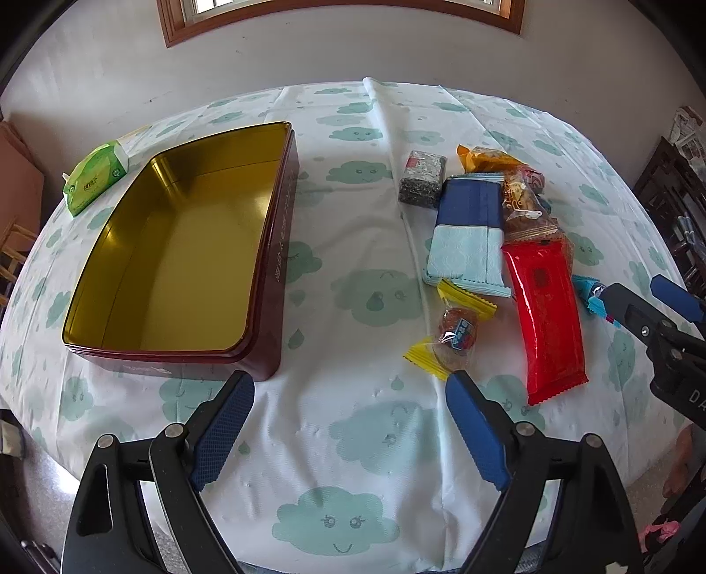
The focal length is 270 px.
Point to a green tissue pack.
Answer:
[95, 176]

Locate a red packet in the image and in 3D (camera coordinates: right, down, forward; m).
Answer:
(547,318), at (0.129, 0.012, 0.145)

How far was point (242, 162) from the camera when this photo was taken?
0.262 metres

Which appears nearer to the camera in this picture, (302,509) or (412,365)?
(302,509)

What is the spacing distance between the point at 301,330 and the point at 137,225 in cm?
22.3

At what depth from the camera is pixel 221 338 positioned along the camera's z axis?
0.170 meters

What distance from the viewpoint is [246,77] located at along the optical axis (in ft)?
2.687

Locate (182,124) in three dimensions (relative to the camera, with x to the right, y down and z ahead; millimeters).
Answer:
(-341, -355, 384)

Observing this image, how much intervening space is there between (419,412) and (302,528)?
0.098 meters

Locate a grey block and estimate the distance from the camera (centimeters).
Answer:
[421, 176], 21.0 centimeters

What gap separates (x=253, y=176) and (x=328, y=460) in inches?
10.58

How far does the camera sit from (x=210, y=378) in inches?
5.79

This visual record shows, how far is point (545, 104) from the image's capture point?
833 millimetres

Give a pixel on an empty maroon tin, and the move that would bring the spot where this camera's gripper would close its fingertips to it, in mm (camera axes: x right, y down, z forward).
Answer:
[274,247], offset (-47, -67, 29)

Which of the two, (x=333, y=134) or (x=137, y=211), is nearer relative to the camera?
(x=137, y=211)

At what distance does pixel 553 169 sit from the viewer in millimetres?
281

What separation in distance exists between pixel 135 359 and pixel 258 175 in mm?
219

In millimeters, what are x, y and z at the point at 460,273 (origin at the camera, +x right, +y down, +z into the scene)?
(70, -17, 165)

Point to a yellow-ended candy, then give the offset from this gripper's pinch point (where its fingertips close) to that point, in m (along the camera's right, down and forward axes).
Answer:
(454, 331), offset (0.058, -0.017, 0.014)

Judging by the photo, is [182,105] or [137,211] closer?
[137,211]

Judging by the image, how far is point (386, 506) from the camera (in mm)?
117

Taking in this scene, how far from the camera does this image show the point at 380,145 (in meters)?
0.283
